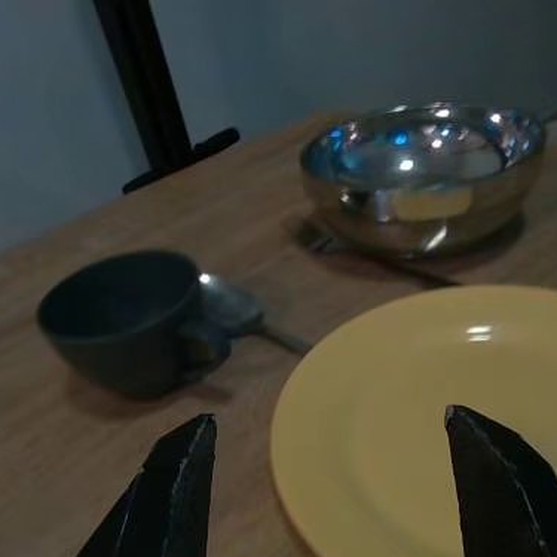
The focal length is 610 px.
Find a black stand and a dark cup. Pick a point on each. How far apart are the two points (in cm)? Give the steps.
Black stand: pixel (128, 25), depth ~ 92.5 cm
Dark cup: pixel (128, 340), depth ~ 31.3 cm
Gap across the image ~ 52.2 cm
Depth gap = 92.5 - 31.3 = 61.2 cm
Total distance = sqrt(gap across the image**2 + depth gap**2) = sqrt(52.2**2 + 61.2**2) = 80.4 cm
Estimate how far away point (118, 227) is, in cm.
59.5
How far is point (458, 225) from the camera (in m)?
0.400
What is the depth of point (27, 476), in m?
0.335
